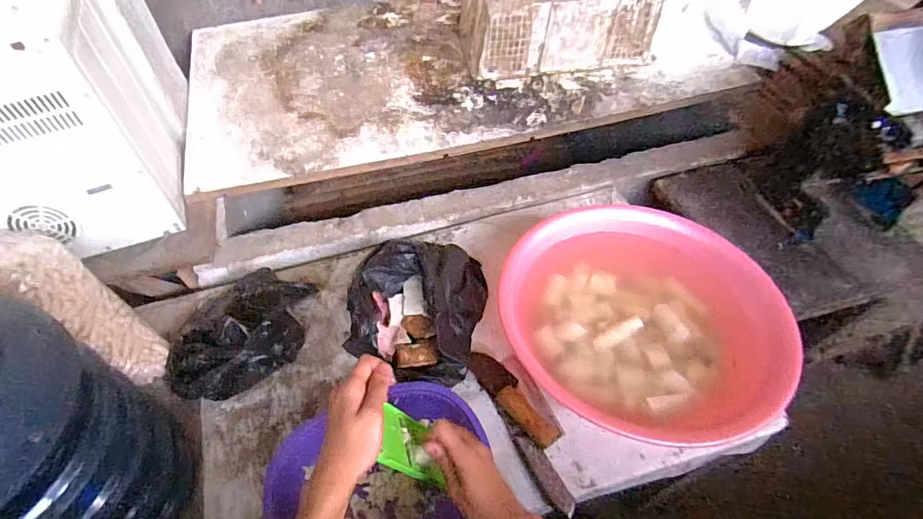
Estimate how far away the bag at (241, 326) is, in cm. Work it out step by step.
Edges: (169, 388), (315, 284)
Actual size ≈ 31.2 cm
Size in the image = sqrt((315 - 169)^2 + (388 - 284)^2) = 179 px
Focal length ≈ 450 px
Depth = focal length * actual size / size in the image = 450 * 31.2 / 179 = 78.4 cm
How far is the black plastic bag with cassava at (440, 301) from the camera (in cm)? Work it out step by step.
Edges: (413, 240), (413, 380)
Actual size ≈ 23.3 cm
Size in the image = 380 - 240 = 140 px
Depth = focal length * actual size / size in the image = 450 * 23.3 / 140 = 74.9 cm
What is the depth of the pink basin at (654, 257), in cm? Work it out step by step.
Edges: (501, 325), (799, 327)
Actual size ≈ 47.6 cm
Size in the image = sqrt((799 - 501)^2 + (327 - 325)^2) = 298 px
Depth = focal length * actual size / size in the image = 450 * 47.6 / 298 = 71.9 cm
